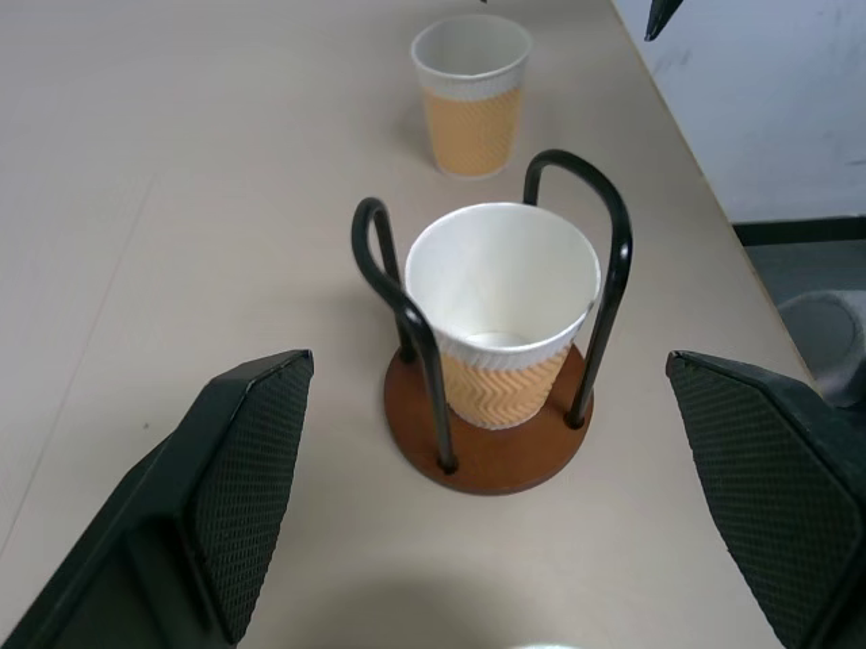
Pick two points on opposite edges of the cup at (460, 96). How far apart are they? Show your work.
Actual size ≈ 5.9 cm
Endpoints: (424, 96), (520, 96)
Apparent size = 520 − 424 = 96 px
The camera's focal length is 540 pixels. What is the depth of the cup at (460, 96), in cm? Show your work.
Depth = focal length × actual size / apparent size = 540 × 5.9 / 96 = 33.2 cm
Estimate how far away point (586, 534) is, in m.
0.241
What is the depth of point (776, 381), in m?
0.078
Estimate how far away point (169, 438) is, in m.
0.068
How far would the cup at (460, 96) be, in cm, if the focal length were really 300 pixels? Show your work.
Depth = focal length × actual size / apparent size = 300 × 5.9 / 96 = 18.4 cm
